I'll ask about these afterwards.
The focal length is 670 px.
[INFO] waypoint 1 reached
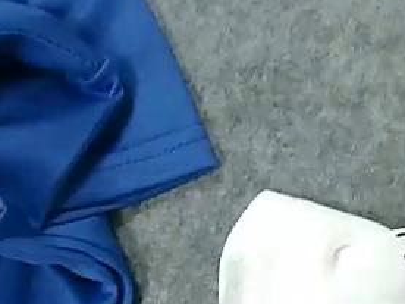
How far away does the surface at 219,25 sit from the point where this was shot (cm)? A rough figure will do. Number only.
24

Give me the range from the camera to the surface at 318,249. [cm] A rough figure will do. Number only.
19

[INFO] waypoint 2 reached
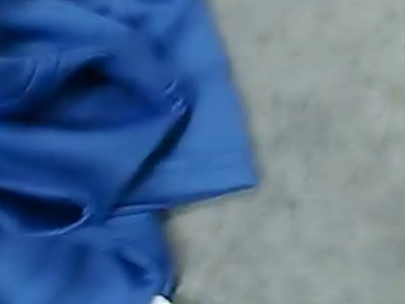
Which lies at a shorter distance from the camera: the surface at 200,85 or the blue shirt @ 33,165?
blue shirt @ 33,165

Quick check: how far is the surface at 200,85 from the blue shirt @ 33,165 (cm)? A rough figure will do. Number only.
7

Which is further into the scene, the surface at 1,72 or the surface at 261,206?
surface at 261,206

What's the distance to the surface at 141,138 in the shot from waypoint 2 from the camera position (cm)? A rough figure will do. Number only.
26

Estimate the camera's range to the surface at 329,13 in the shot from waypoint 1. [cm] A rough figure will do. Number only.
24

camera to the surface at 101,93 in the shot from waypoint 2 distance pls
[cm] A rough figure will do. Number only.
26

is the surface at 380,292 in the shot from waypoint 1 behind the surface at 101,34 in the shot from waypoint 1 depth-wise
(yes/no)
no

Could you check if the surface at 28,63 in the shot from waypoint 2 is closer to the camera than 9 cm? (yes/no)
no

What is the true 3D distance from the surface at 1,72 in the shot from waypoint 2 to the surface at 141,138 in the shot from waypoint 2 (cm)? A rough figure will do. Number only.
6

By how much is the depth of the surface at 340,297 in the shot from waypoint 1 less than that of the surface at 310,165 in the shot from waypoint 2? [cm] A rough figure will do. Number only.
8

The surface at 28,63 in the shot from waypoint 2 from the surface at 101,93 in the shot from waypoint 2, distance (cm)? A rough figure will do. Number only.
4

